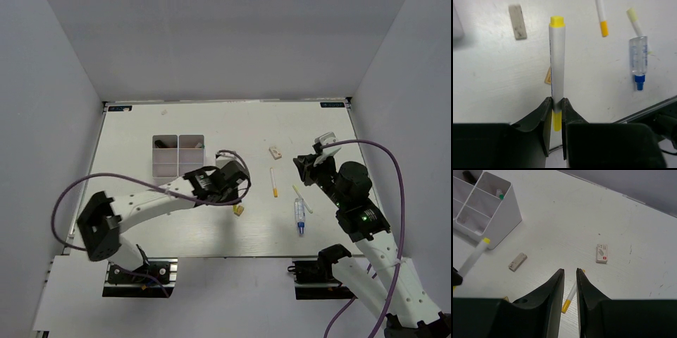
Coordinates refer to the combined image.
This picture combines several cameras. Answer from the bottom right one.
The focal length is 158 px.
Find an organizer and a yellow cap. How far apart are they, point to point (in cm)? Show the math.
Organizer: pixel (492, 226), depth ~ 41.1 cm
Yellow cap: pixel (566, 306), depth ~ 38.5 cm
Difference across the image ~ 28.0 cm
Depth difference = 41.1 - 38.5 = 2.6 cm
Straight-line distance = sqrt(difference across the image**2 + depth difference**2) = sqrt(28.0**2 + 2.6**2) = 28.1 cm
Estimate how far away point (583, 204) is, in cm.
57.3
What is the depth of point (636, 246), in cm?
49.6
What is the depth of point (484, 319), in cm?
3.2
